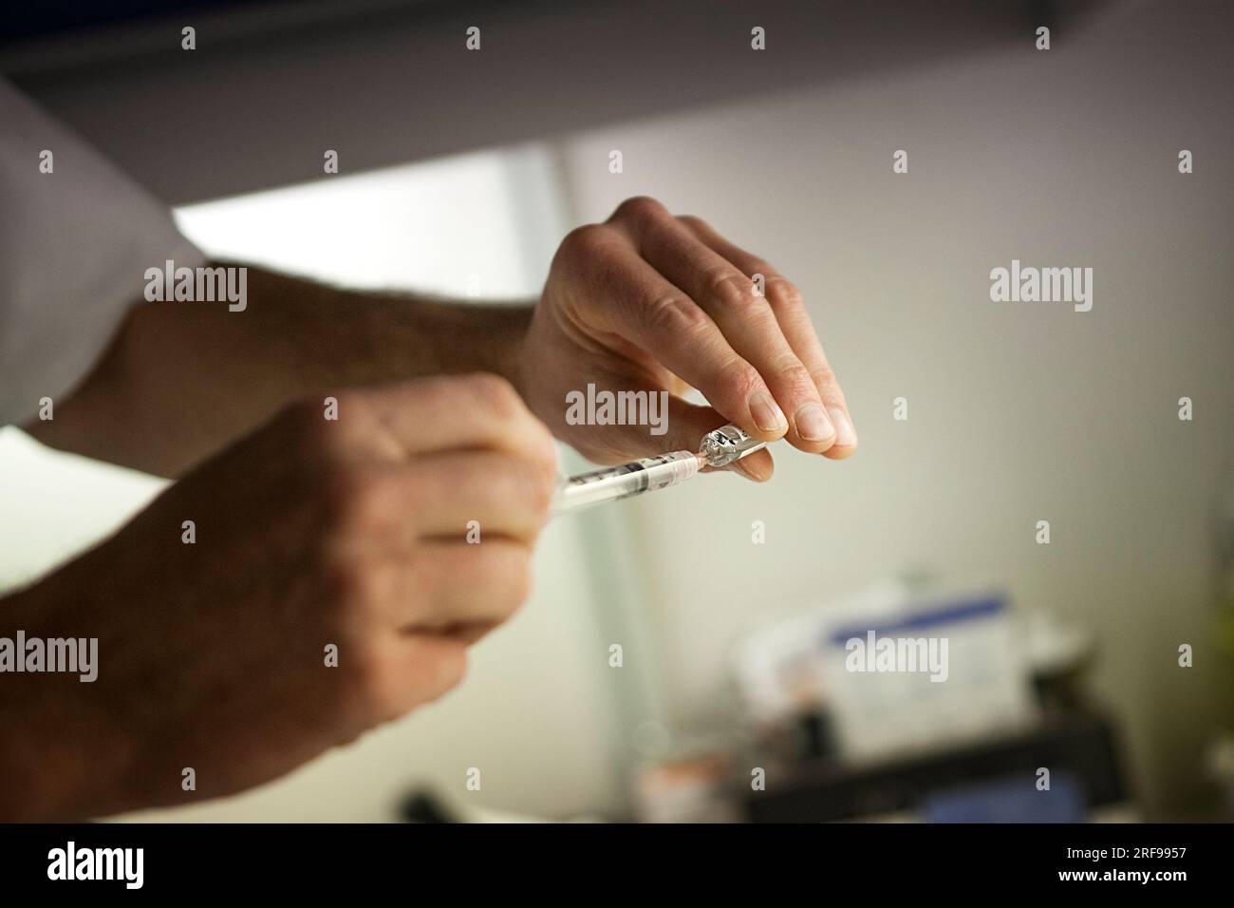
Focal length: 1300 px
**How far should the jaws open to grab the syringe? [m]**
The span of the syringe from edge to edge is 0.012 m.

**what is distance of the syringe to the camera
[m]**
Relative to the camera, the syringe sits at a depth of 0.501 m.

